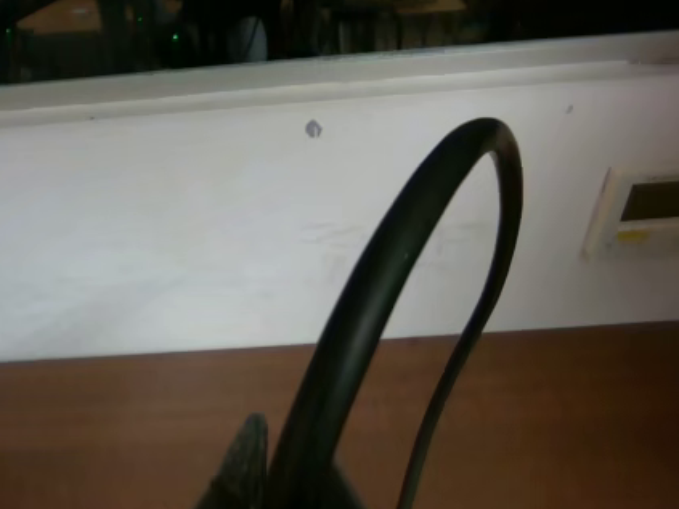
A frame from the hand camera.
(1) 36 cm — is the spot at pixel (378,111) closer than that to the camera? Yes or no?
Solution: no
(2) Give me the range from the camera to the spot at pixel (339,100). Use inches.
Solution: Around 22 in.
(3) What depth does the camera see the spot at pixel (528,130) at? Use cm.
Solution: Roughly 59 cm from the viewpoint.
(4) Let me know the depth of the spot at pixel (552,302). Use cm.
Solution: 76 cm or so.
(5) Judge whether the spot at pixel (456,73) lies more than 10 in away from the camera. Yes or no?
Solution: yes
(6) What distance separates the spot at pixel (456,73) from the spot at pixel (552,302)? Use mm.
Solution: approx 371 mm
